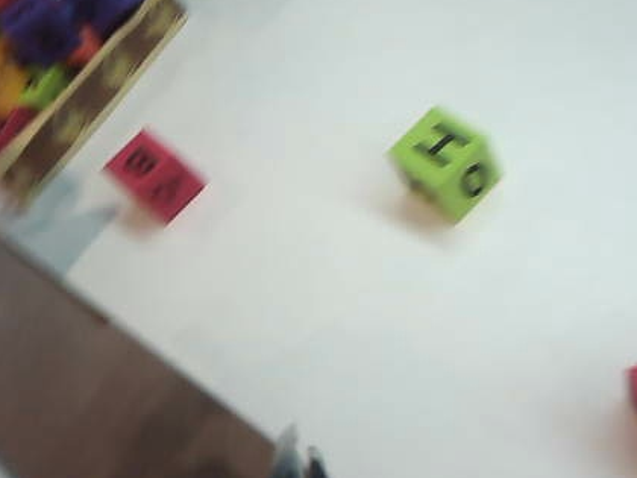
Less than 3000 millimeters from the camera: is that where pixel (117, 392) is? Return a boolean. True
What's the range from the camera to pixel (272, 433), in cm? 46.0 centimeters.
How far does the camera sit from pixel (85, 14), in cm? 68.8 centimeters.
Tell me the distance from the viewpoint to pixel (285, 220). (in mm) 542 millimeters.
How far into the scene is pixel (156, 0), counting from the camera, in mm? 696 millimeters.
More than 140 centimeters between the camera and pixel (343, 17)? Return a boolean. False
